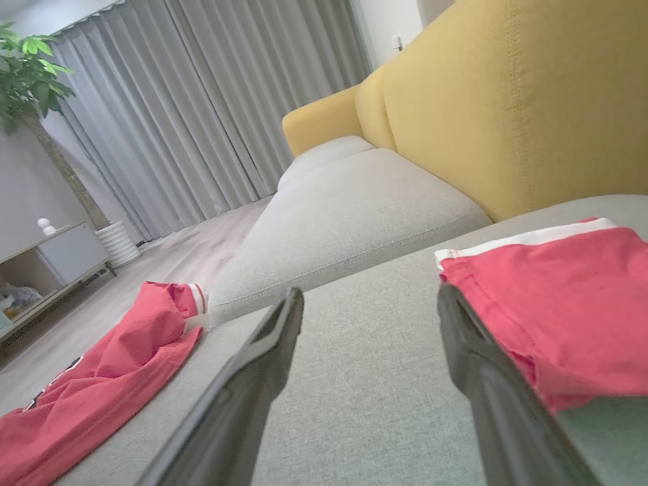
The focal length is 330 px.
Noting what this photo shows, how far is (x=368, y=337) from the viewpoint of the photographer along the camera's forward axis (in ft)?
0.908

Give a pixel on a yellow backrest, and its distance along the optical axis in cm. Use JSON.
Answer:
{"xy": [527, 102], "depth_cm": 45.5}

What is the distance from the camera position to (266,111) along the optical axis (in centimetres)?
345.3

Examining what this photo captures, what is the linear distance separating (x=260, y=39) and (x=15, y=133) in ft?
7.091

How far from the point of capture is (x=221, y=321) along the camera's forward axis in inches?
24.65

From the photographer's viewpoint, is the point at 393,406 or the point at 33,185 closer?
the point at 393,406

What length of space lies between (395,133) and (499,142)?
3.237ft

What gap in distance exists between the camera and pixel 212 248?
2.499m

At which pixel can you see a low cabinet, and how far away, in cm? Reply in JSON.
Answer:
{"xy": [15, 277], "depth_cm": 241.2}

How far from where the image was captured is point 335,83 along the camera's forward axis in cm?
335.2

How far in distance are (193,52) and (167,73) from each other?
0.311 meters

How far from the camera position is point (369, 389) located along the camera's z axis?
0.224 meters

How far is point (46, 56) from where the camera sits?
3000mm

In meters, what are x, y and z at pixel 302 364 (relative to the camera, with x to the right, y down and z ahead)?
(-0.018, 0.103, 0.279)

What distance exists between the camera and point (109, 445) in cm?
28.4

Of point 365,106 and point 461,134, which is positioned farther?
point 365,106

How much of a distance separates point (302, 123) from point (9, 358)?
7.803 feet

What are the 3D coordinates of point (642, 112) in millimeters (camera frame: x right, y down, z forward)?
(460, -193, 431)

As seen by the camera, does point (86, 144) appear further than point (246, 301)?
Yes

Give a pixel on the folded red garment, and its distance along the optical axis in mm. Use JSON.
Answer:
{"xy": [608, 304], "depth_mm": 164}
